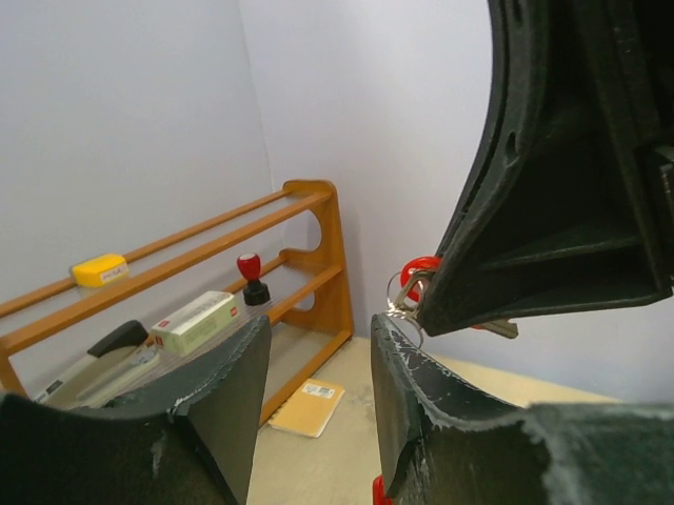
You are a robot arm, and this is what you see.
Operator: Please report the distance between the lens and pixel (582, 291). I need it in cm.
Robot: 13.4 centimetres.
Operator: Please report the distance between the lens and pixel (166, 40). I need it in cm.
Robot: 61.8 centimetres.
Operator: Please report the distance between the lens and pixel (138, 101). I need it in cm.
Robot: 59.1 centimetres.
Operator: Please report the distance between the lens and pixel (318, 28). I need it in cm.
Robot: 66.0 centimetres.
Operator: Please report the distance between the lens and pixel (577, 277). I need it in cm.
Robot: 13.7 centimetres.
